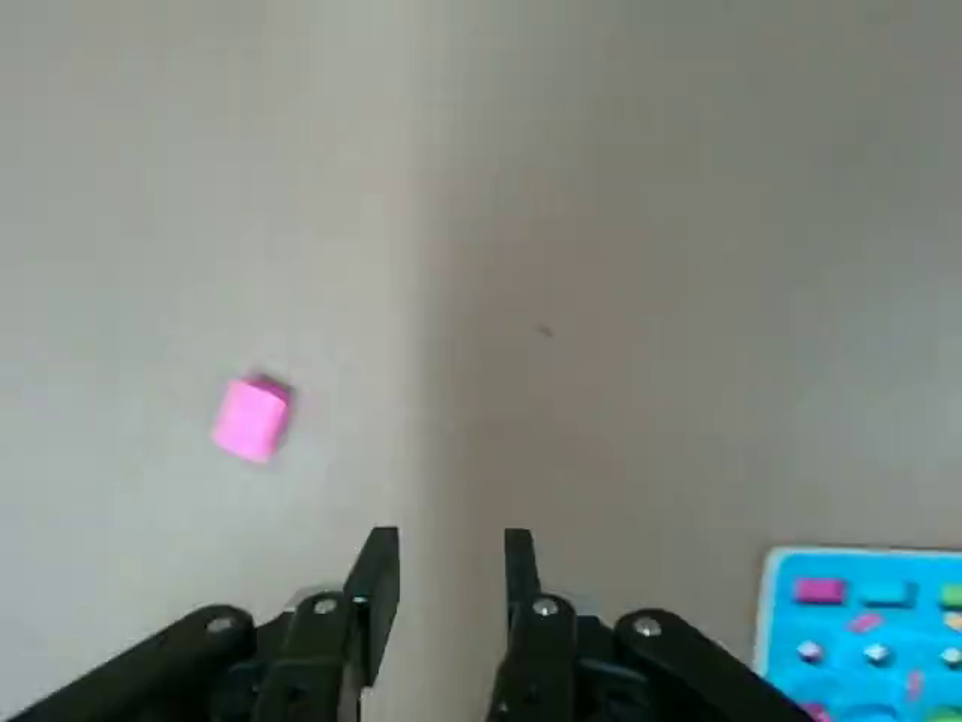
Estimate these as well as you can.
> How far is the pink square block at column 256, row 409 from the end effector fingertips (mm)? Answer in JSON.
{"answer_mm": 150}
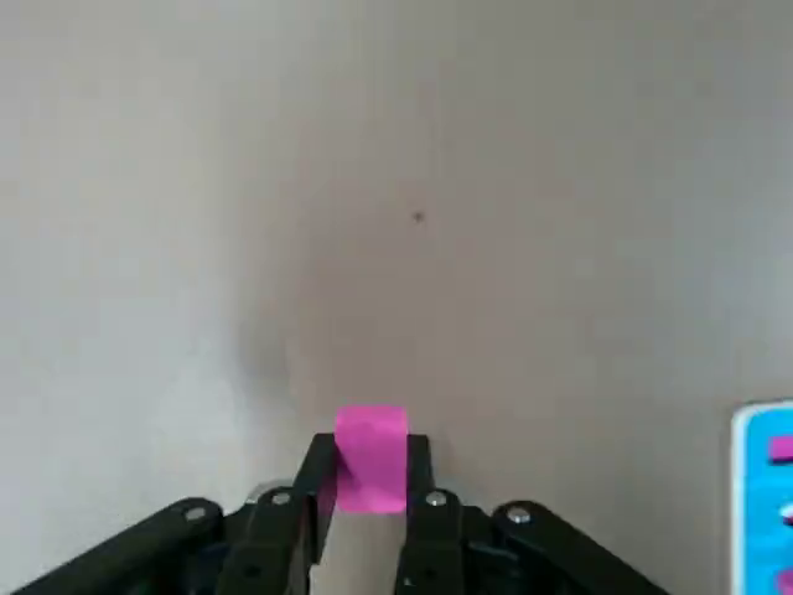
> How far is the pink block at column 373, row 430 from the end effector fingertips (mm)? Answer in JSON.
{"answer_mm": 15}
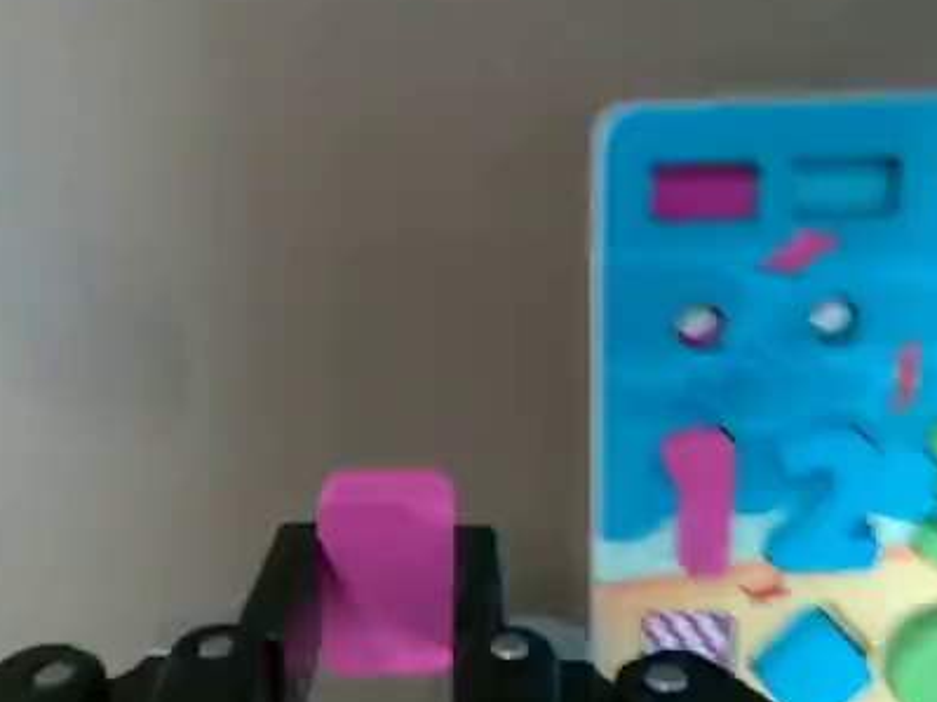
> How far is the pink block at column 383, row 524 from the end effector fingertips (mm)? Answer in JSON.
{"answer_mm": 14}
